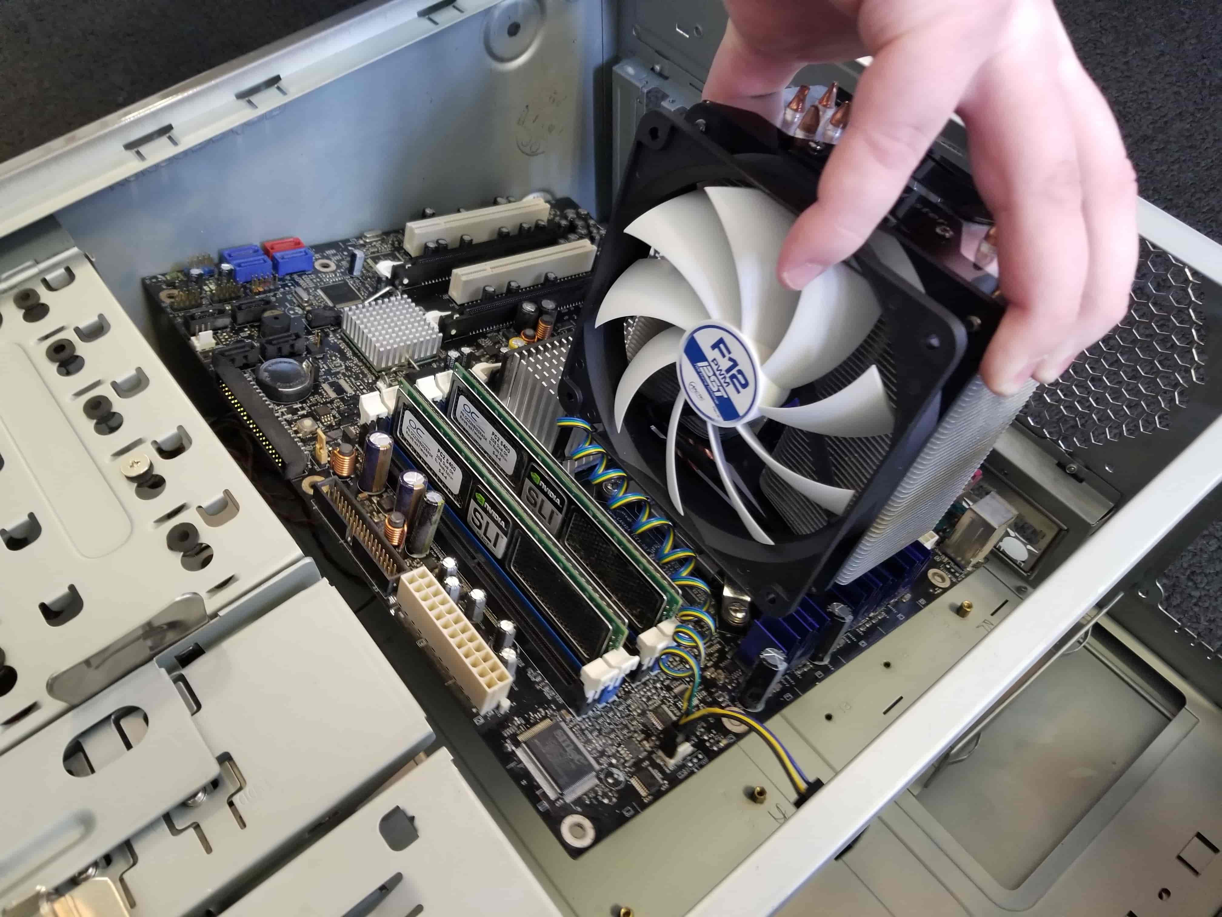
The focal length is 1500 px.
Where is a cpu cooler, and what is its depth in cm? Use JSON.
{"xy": [783, 363], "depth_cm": 39.7}
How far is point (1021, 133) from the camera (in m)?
0.367
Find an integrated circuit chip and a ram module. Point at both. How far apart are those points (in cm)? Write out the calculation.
Integrated circuit chip: pixel (559, 762), depth ≈ 44.6 cm
Ram module: pixel (509, 532), depth ≈ 46.4 cm
Difference in the image plane ≈ 6.9 cm
Depth difference = 46.4 - 44.6 = 1.8 cm
Total distance = sqrt(difference in the image plane^2 + depth difference^2) = sqrt(6.9^2 + 1.8^2) = 7.1 cm
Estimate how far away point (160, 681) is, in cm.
39.9
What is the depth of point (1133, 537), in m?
0.430
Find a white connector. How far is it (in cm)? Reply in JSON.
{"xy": [453, 639], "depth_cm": 44.5}
